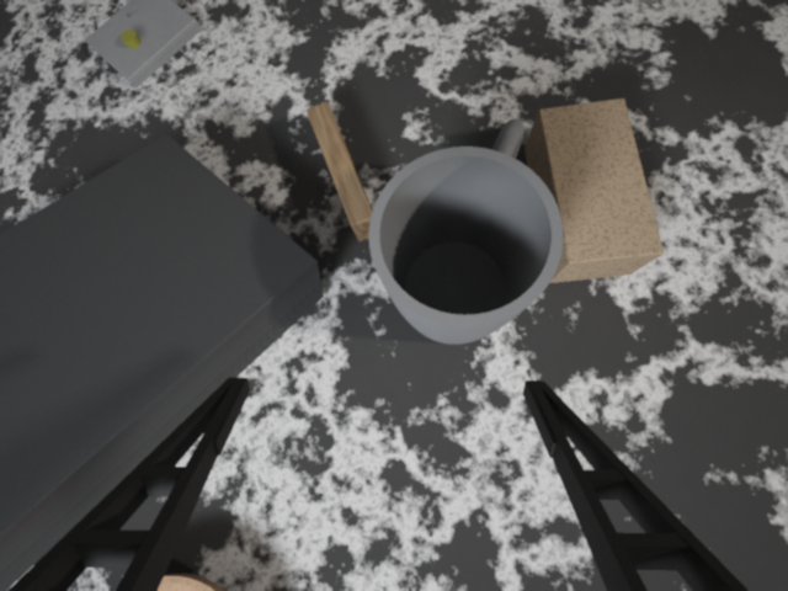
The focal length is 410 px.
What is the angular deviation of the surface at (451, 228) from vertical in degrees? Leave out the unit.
4
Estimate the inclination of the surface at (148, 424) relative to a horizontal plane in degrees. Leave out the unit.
90
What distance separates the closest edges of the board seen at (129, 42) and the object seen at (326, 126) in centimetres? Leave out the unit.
14.5
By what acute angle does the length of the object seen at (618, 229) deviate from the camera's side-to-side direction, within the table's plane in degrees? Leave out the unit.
85
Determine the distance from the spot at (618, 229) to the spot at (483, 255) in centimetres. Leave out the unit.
7.6
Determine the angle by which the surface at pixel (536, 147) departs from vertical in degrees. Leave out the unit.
0
